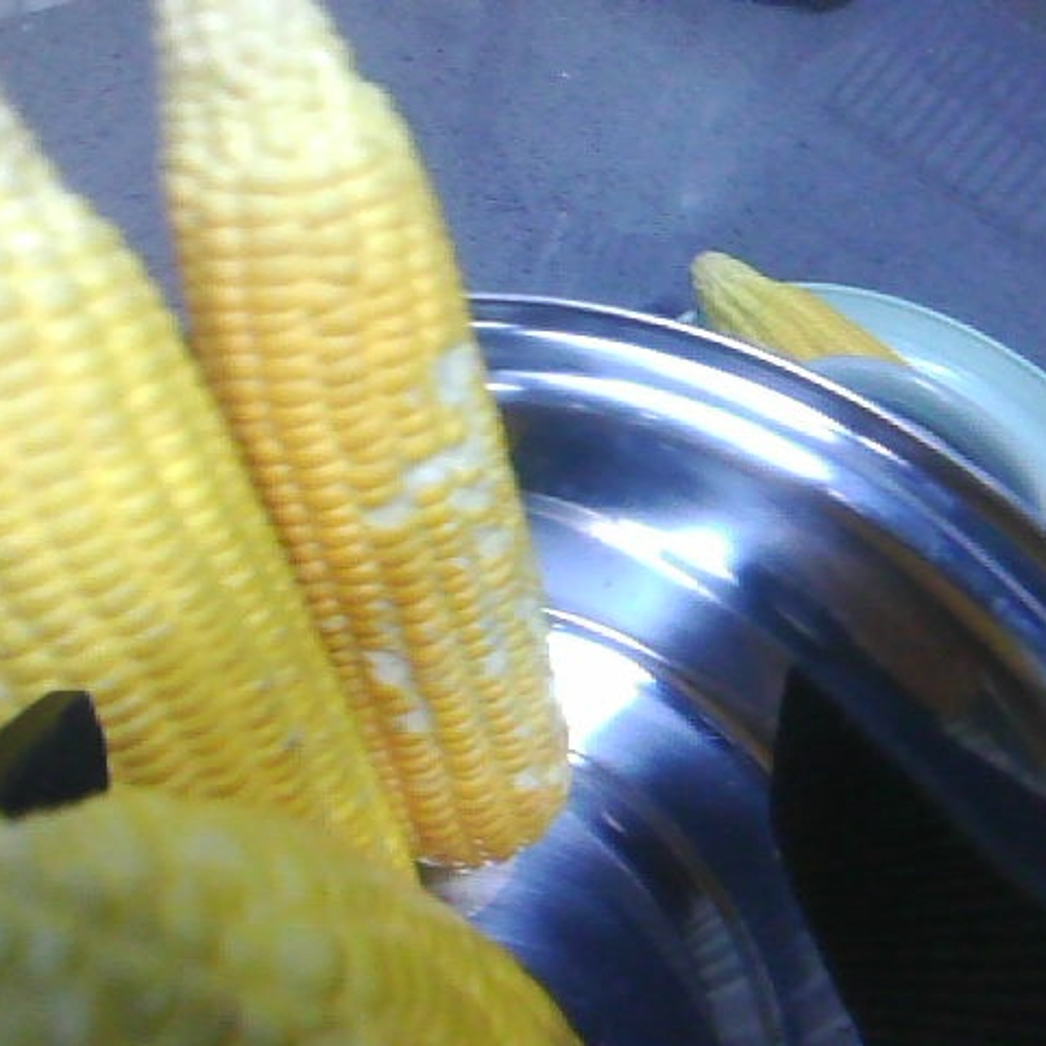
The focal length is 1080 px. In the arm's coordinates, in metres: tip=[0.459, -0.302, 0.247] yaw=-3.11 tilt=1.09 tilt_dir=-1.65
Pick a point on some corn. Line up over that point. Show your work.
Corn: pixel (77, 532)
Spot straight below the gripper: (394, 842)
Error right in the image ~ -0.045 m
Error up in the image ~ 0.025 m
Image right, in the arm's axes = (cos(yaw), sin(yaw)) = (cos(-3.11), sin(-3.11)) = (-1.000, -0.032)
Image up, in the arm's axes = (-sin(yaw), cos(yaw)) = (0.032, -1.000)
Move = error right * image right + error up * image up = -0.045 * (-1.000, -0.032) + 0.025 * (0.032, -1.000) = (0.046, -0.024) m
Goal = tip + move = (0.459, -0.302) + (0.046, -0.024) = (0.505, -0.326) m
Length of the move = sqrt(0.046**2 + (-0.024)**2) = 0.052 m
Lined up to begin with (within 0.02 m)? 0.052 >= 0.02, so no
